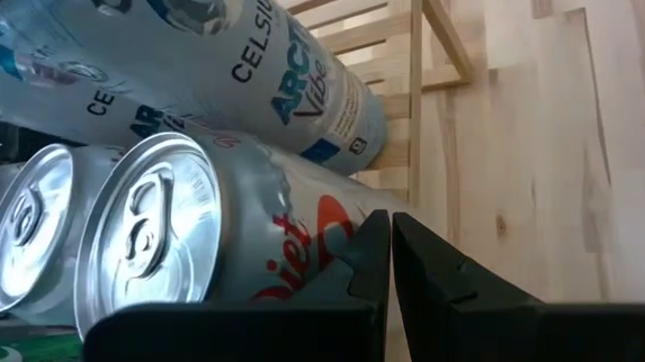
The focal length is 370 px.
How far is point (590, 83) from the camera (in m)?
0.307
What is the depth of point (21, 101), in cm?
13.9
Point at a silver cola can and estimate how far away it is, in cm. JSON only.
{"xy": [42, 214], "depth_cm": 11.1}
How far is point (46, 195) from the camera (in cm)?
11.4
